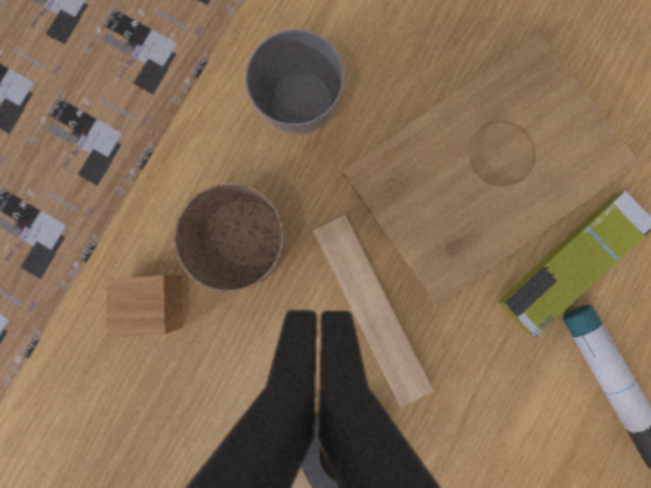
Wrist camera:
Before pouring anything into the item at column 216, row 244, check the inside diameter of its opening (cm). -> 5.8 cm
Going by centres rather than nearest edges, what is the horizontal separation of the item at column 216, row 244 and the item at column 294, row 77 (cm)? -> 9.6 cm
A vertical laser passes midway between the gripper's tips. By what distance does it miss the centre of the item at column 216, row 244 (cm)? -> 6.8 cm
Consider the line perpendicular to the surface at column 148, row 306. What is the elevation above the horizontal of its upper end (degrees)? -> 90 deg
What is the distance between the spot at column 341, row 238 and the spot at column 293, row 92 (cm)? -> 9.8 cm
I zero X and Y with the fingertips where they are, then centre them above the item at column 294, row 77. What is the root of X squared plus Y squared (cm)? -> 12.4 cm
